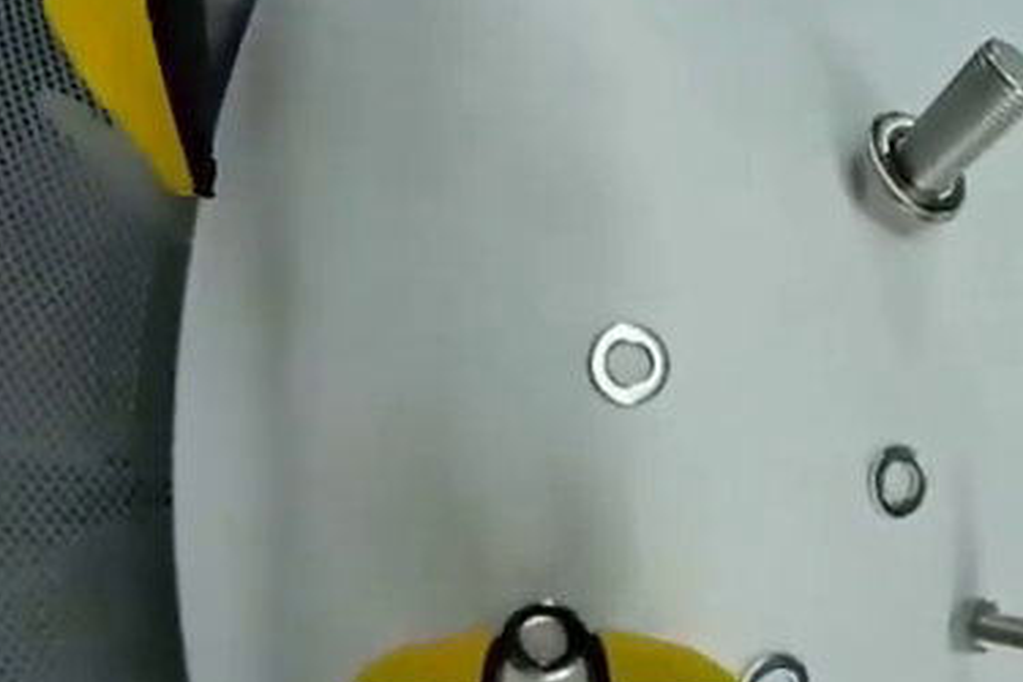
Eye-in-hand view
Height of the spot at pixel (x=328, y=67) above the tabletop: 0 millimetres
